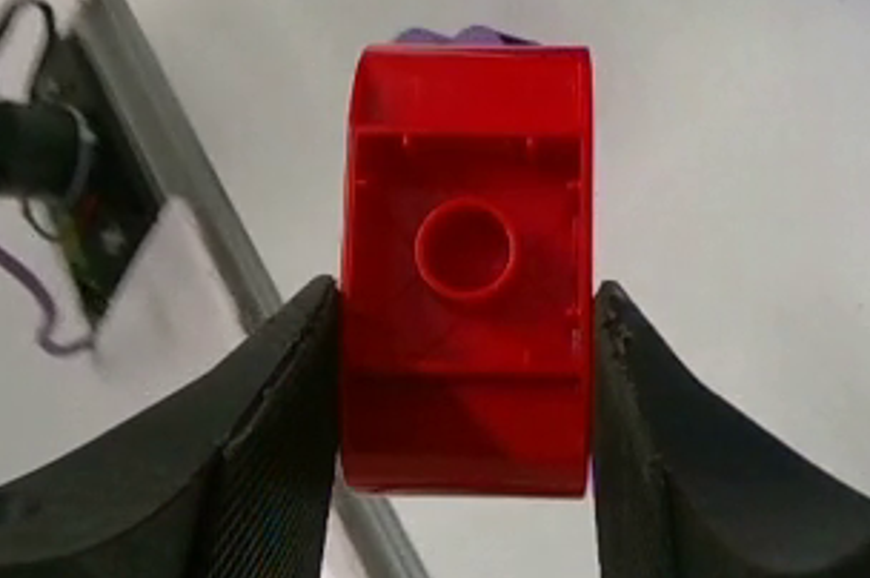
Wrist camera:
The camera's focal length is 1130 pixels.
### Estimate the actual length of the red lego at <467, 221>. (Unit: millimetres) Answer in JSON.
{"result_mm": 57}

